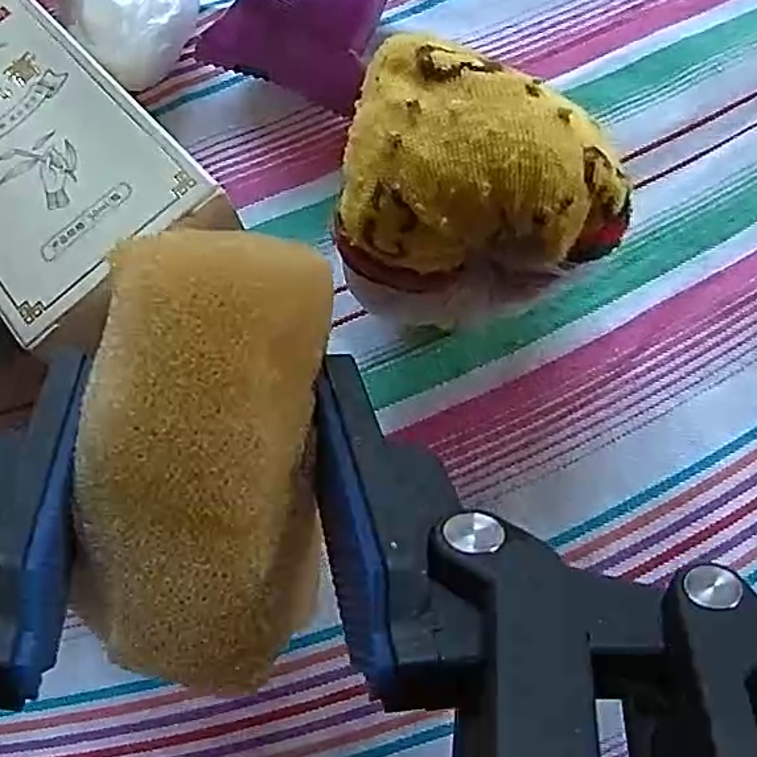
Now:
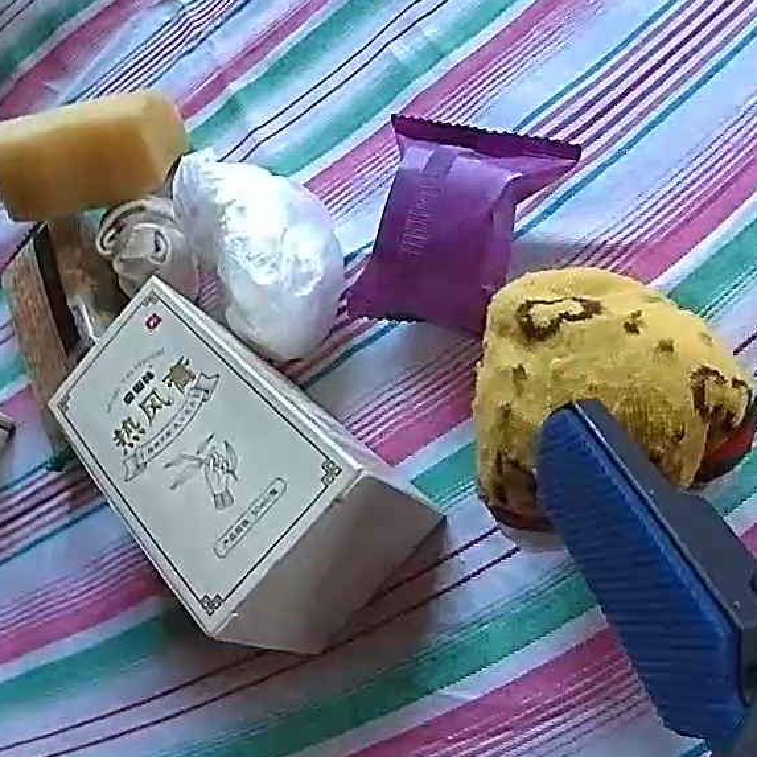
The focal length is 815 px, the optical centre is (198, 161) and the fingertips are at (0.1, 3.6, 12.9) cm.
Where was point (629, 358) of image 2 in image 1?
[528, 115]
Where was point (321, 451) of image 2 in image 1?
[175, 160]
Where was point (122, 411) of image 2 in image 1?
out of view
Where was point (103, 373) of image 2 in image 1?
out of view
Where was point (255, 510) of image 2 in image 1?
[93, 213]
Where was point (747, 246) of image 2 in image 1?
[604, 91]
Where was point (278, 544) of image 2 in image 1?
[115, 253]
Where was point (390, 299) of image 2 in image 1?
[244, 50]
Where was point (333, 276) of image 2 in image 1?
[186, 18]
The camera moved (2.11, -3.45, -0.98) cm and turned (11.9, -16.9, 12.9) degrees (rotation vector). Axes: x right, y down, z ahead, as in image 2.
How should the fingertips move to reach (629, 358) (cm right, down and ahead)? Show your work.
Match in image 1: (528, 115)
Lens distortion: too large to triangulate
Depth ≈ 12.7 cm
Right of the camera ≈ 7.7 cm
Down from the camera ≈ 3.5 cm
Offset = (right, down, depth) - fingertips = (7.7, 3.5, 12.7) - (0.1, 3.6, 12.9) = (7.6, -0.1, -0.2) cm
Would the fingertips close on that exact spot? no
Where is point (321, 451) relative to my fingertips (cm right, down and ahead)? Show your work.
Match in image 1: (175, 160)
Lens distortion: too large to triangulate
Depth ≈ 17.2 cm
Right of the camera ≈ 2.8 cm
Down from the camera ≈ 6.5 cm
Offset = (right, down, depth) - fingertips = (2.8, 6.5, 17.2) - (0.1, 3.6, 12.9) = (2.7, 2.9, 4.3) cm
Would the fingertips close on that exact spot? no
